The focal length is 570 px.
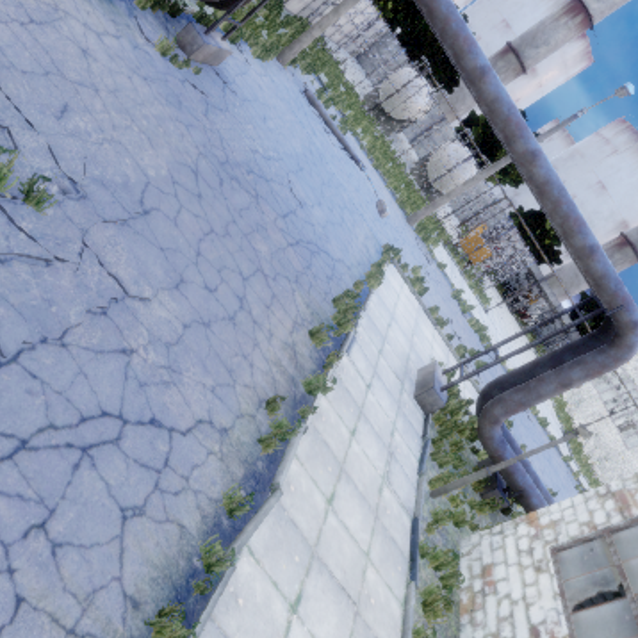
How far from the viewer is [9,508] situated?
438 cm

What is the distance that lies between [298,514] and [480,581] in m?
4.97

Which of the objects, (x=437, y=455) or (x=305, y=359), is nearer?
(x=305, y=359)

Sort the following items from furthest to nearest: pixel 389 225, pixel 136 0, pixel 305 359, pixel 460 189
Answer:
1. pixel 460 189
2. pixel 389 225
3. pixel 136 0
4. pixel 305 359

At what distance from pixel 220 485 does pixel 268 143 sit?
10.7 metres

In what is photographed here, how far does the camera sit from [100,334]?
616cm

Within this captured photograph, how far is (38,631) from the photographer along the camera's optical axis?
4123 mm

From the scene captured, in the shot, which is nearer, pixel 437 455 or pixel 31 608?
pixel 31 608

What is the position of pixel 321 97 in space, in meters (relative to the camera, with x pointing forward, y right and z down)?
(24.44, 0.09, -9.64)

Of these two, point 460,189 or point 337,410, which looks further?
point 460,189

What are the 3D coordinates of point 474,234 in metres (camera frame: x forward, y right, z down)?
(34.92, 9.44, -5.22)

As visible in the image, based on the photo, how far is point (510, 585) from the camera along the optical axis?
1019cm

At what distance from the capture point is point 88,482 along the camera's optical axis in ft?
16.7

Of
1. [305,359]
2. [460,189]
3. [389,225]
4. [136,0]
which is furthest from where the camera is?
[460,189]

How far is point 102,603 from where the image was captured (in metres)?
4.65

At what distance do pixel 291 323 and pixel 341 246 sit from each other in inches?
232

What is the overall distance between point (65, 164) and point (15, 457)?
4.00m

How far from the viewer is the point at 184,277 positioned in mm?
8185

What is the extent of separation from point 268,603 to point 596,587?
8.09 m

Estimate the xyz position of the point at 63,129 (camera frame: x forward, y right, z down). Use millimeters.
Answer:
(7410, -3408, -2534)

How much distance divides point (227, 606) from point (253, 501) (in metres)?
1.38

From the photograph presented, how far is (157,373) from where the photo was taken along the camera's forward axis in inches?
261

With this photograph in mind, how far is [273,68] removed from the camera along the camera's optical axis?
2028cm
